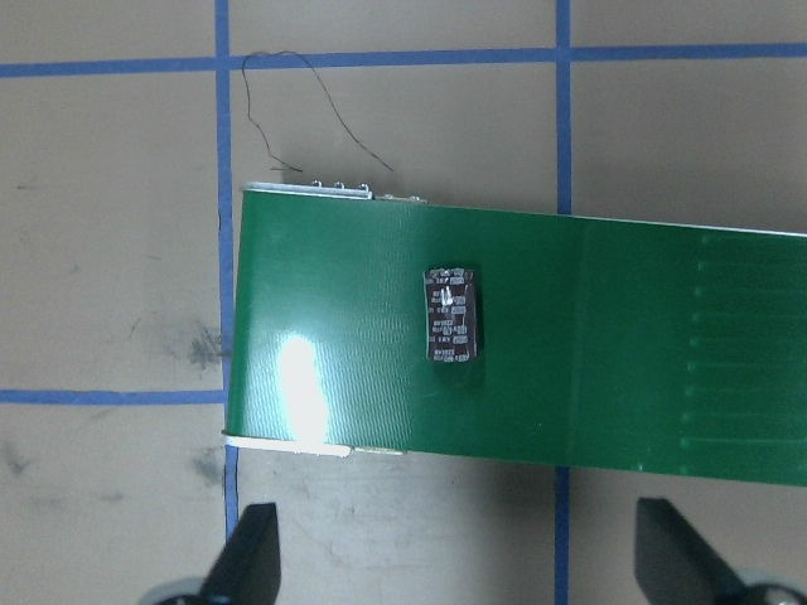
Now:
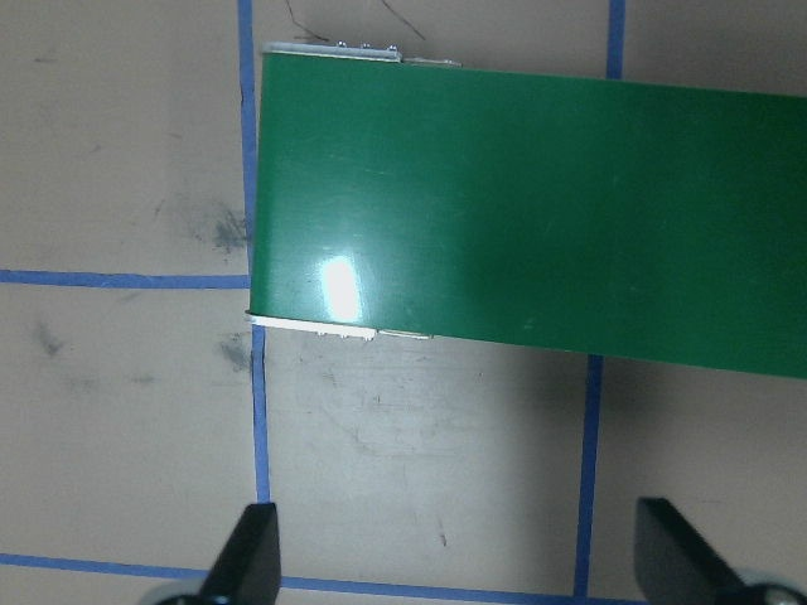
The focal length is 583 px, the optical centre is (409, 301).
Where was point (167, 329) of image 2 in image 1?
[138, 445]
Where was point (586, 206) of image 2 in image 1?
[545, 327]
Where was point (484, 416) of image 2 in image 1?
[457, 524]
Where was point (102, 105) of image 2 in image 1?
[82, 228]
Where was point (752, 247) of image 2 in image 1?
[697, 362]
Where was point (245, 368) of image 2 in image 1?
[217, 483]
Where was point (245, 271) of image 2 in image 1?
[220, 386]
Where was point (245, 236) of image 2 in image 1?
[220, 352]
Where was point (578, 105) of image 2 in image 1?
[533, 237]
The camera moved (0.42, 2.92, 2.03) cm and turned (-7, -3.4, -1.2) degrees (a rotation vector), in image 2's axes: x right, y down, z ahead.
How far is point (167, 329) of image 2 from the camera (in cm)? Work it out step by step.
Same point in image 1: (138, 445)
Lens distortion: small
With the camera's turn undone = (138, 445) rotated by (7, 3.4, 1.2) degrees = (182, 364)
Shift in y = 364 - 329 = 35 px
Pixels from centre = 364 - 301 = 63 px
Depth = (focal length * move down - pixels from centre * move ahead) / shift = (583 * 2.92 - 63 * 2.03) / 35 = (1702.36 - 127.89) / 35 = 1574.47 / 35 = 45.0 cm
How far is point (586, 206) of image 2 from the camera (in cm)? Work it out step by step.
Same point in image 1: (545, 327)
Lens distortion: small
With the camera's turn undone = (545, 327) rotated by (7, 3.4, 1.2) degrees = (583, 259)
Shift in y = 259 - 206 = 53 px
Pixels from centre = 259 - 301 = -42 px
Depth = (focal length * move down - pixels from centre * move ahead) / shift = (583 * 2.92 - (-42) * 2.03) / 53 = (1702.36 - (-85.26)) / 53 = 1787.62 / 53 = 33.7 cm
